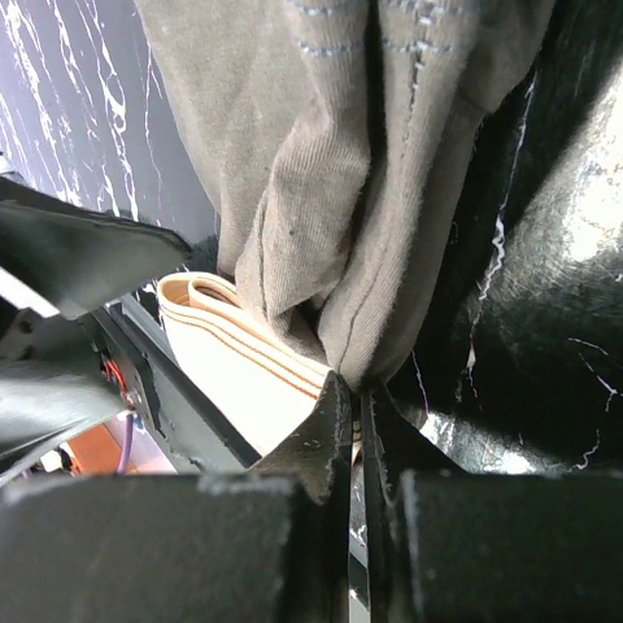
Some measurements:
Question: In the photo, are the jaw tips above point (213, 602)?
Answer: Yes.

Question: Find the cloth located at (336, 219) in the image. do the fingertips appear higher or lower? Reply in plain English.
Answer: In the image, the fingertips appear lower than the cloth located at (336, 219).

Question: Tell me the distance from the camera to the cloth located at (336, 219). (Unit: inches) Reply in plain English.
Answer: It's about 4.2 inches away.

